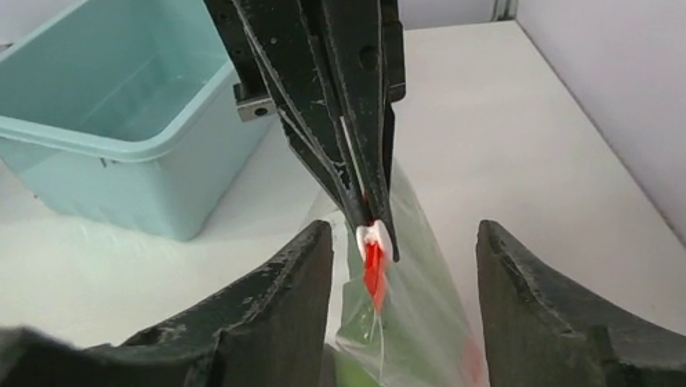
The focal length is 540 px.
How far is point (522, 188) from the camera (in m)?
0.592
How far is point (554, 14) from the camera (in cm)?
75.4
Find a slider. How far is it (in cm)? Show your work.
Pixel: (373, 241)
Endpoints: (371, 226), (383, 301)
Size in the image = sqrt((383 - 371)**2 + (301 - 226)**2) = 76 px
True size ~ 2.8 cm
Depth = focal length * true size / size in the image = 540 * 2.8 / 76 = 19.9 cm
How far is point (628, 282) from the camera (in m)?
0.511
